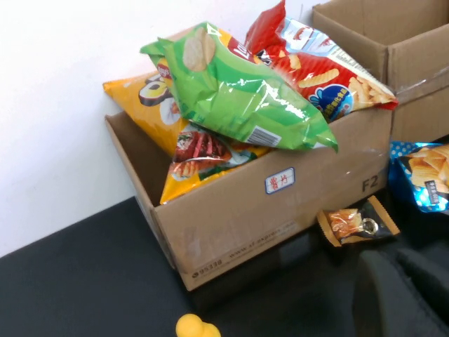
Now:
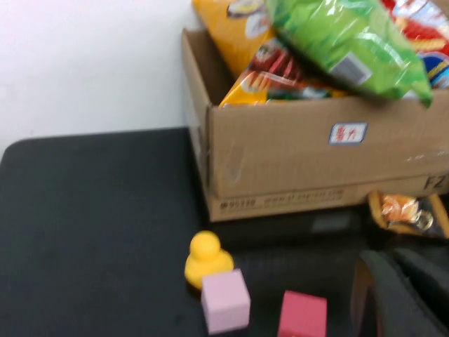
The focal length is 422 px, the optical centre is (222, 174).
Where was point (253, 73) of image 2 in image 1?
[180, 164]
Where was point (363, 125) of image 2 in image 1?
[290, 170]
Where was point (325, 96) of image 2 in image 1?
[250, 158]
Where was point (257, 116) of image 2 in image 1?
[197, 199]
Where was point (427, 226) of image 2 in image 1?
[374, 230]
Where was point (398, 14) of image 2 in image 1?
[291, 51]
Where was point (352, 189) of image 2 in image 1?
[302, 217]
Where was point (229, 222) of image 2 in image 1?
[204, 285]
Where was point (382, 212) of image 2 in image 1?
[333, 229]
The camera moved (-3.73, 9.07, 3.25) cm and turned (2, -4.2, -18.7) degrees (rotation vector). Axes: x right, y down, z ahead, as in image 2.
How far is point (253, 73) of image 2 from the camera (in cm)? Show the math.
In image 1: (180, 164)
Lens distortion: small
Corrected for the turn = (180, 164) rotated by (-2, 4.2, 18.7) degrees = (214, 171)
Disparity in y = 171 - 73 = 98 px
Pixels from centre = 171 - 174 = -3 px
Depth = (focal length · move down - pixels from centre · move ahead) / disparity = (422 · 9.07 - (-3) · 3.25) / 98 = (3827.54 - (-9.75)) / 98 = 3837.29 / 98 = 39.2 cm
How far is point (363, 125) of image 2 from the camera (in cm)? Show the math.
In image 1: (290, 170)
Lens distortion: small
Corrected for the turn = (290, 170) rotated by (-2, 4.2, 18.7) degrees = (317, 212)
Disparity in y = 212 - 125 = 87 px
Pixels from centre = 212 - 174 = 38 px
Depth = (focal length · move down - pixels from centre · move ahead) / disparity = (422 · 9.07 - 38 · 3.25) / 87 = (3827.54 - 123.5) / 87 = 3704.04 / 87 = 42.6 cm
